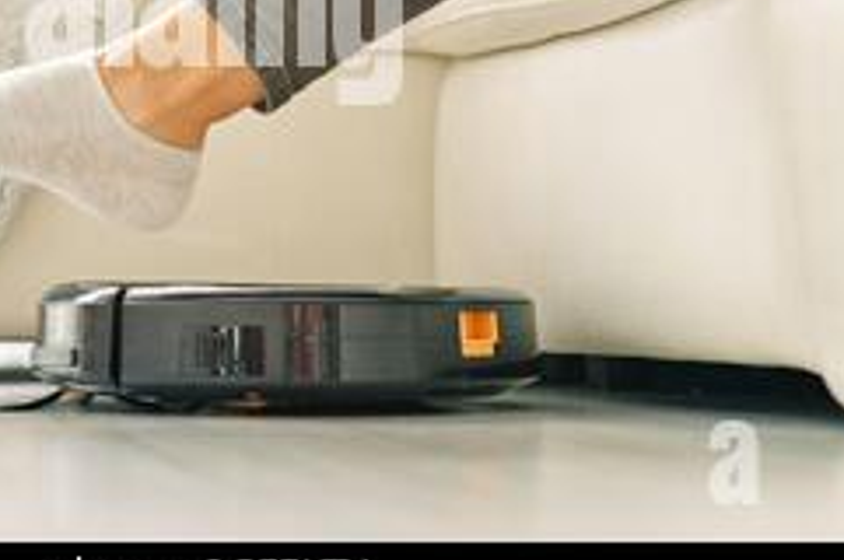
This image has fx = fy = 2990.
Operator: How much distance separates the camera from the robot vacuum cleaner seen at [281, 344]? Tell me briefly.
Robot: The depth is 6.4 feet.
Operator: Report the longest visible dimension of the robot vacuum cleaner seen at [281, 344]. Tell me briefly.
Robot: around 1.1 feet
